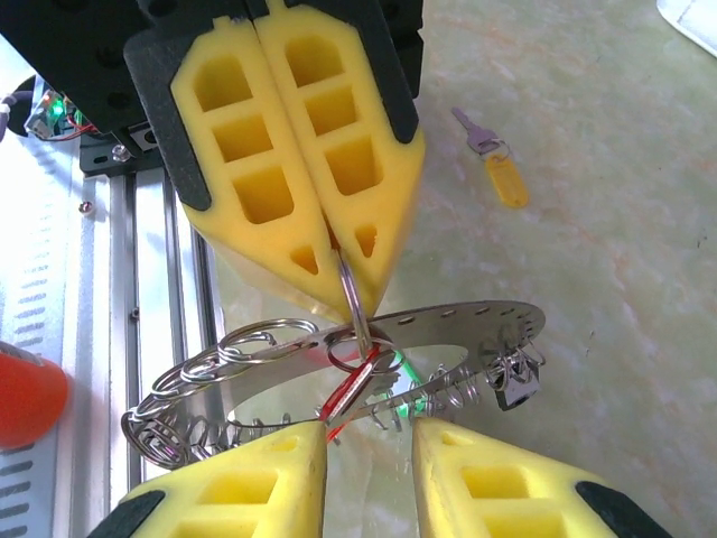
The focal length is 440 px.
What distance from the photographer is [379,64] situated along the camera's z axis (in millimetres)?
89

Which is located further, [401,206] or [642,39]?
[642,39]

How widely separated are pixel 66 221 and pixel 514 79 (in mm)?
381

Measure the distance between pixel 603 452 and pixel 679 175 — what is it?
0.727 feet

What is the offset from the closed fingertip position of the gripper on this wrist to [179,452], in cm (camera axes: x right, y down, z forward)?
(-5.8, 2.0, 4.1)

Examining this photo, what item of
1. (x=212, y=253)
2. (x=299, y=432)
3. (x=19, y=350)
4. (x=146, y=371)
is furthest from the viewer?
(x=212, y=253)

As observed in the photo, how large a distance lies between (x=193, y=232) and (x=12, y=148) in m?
0.184

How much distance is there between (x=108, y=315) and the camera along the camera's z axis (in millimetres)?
288

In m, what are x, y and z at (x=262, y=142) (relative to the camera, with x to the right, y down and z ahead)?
(-0.021, -0.026, 0.090)

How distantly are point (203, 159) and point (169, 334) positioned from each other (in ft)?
0.747

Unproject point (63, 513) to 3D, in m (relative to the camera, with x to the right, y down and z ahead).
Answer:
(-0.163, 0.133, 0.236)

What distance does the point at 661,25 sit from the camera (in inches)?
16.03

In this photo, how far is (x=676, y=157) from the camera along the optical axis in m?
0.336

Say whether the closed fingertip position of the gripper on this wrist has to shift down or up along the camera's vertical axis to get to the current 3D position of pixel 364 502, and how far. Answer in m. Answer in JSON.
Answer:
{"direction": "down", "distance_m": 0.090}

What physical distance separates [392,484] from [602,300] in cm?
17.8

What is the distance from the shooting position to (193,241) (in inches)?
12.33

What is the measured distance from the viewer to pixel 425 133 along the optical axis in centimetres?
35.3

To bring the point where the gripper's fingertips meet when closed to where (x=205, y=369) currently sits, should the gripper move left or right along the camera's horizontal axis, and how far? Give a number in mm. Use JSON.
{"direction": "left", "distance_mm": 42}

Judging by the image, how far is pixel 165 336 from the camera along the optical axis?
0.282m

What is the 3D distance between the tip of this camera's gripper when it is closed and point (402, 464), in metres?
0.169

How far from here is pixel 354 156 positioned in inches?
3.58

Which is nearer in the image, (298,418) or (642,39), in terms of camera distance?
(298,418)

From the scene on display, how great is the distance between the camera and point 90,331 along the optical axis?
0.282m

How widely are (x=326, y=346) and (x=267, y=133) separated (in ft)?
0.162

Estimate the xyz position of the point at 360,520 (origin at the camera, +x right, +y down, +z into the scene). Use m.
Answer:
(-0.001, 0.134, 0.232)

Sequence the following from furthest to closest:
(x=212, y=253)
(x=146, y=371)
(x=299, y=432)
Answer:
1. (x=212, y=253)
2. (x=146, y=371)
3. (x=299, y=432)

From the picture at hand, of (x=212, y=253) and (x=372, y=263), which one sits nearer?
(x=372, y=263)
